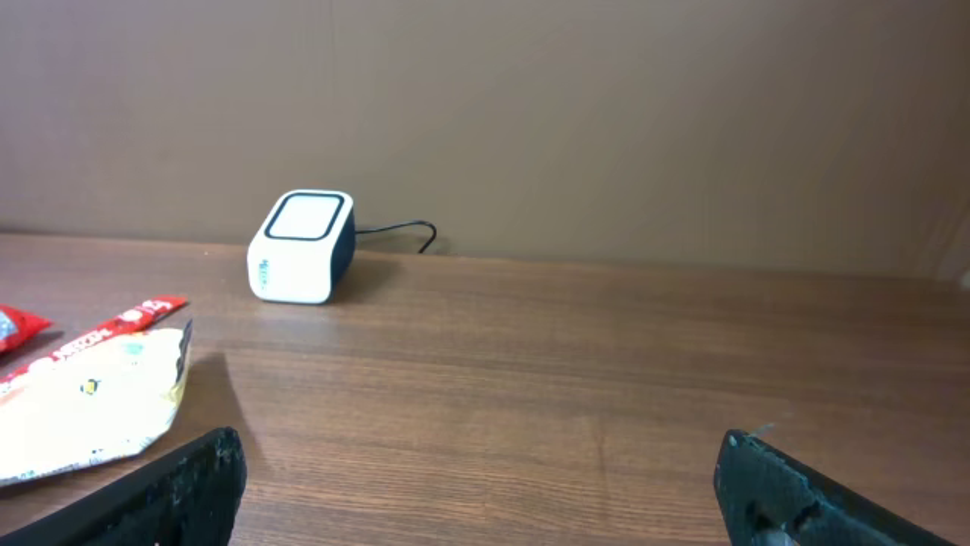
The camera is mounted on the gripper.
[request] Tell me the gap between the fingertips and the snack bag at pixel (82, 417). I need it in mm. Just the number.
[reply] 335
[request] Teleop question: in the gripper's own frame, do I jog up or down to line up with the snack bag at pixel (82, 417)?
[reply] down
